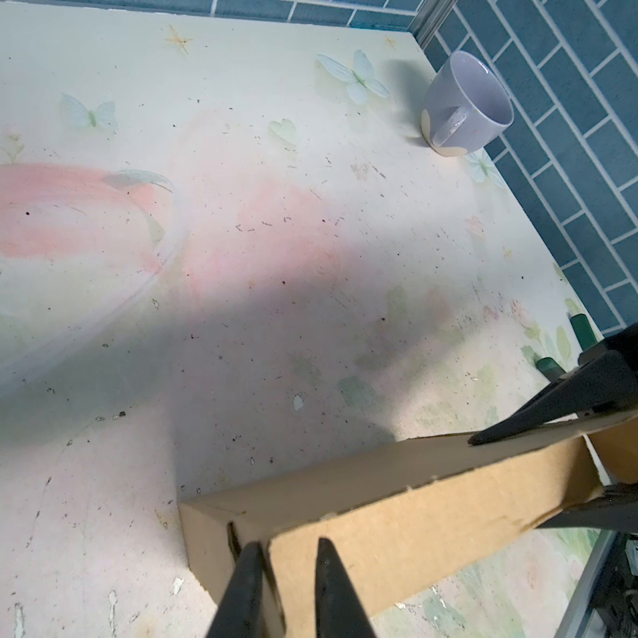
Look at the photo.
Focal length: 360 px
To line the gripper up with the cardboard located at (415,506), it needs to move 2 in to the right.
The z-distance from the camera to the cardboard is 5 in.
